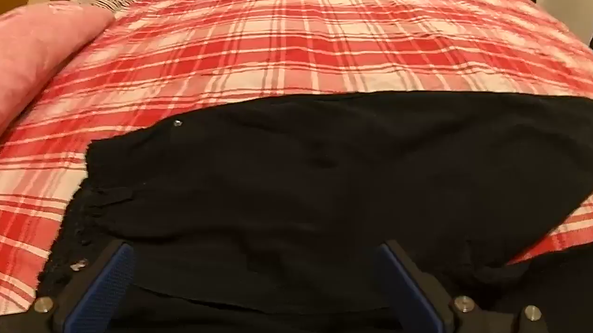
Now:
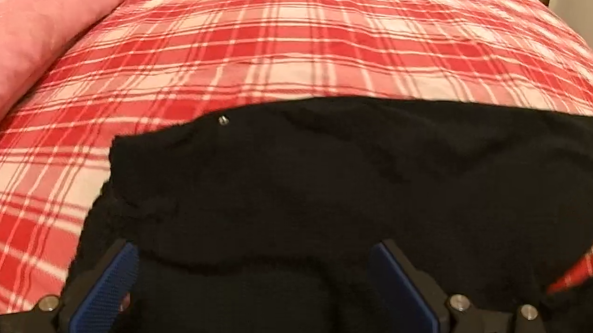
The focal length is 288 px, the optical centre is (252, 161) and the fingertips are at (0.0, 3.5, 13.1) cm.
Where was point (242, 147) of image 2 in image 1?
[191, 144]
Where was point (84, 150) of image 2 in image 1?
[69, 155]
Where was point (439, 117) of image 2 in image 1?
[380, 107]
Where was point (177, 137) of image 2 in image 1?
[139, 139]
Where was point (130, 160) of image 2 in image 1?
[101, 159]
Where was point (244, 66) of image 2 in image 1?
[207, 77]
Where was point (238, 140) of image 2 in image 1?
[189, 138]
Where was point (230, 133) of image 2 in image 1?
[182, 133]
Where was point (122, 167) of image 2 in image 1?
[95, 165]
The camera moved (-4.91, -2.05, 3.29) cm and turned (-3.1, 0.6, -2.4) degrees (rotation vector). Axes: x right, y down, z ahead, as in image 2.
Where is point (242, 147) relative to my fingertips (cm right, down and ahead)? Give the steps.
In image 1: (191, 144)
Lens distortion: small
With the camera's turn undone = (191, 144) rotated by (3.1, -0.6, 2.4) degrees = (189, 126)
Shift in x = 189 - 242 = -53 px
Pixels from centre = 189 - 252 = -63 px
Depth = (focal length * move right - pixels from centre * move ahead) / shift = (288 * (-4.91) - (-63) * 3.29) / (-53) = (-1414.08 - (-207.27)) / (-53) = -1206.81 / (-53) = 22.8 cm
Right of the camera = (x - centre x) * depth / focal length = (242 - 252) * 22.8 / 288 = -0.8 cm
Down from the camera = (y - centre y) * depth / focal length = (147 - 161) * 22.8 / 288 = -1.1 cm
Offset = (right, down, depth) - fingertips = (-0.8, -1.1, 22.8) - (0.0, 3.5, 13.1) = (-0.8, -4.6, 9.7) cm
Would closing now pinch that exact spot? no
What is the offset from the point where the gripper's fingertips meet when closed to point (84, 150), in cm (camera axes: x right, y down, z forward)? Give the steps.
In image 1: (69, 155)
Lens distortion: too large to triangulate
Depth by eye: about 26.0 cm
Right of the camera: about -17.3 cm
Down from the camera: about -1.1 cm
Offset = (right, down, depth) - fingertips = (-17.3, -1.1, 26.0) - (0.0, 3.5, 13.1) = (-17.3, -4.6, 12.9) cm
Would closing now pinch that exact spot? no
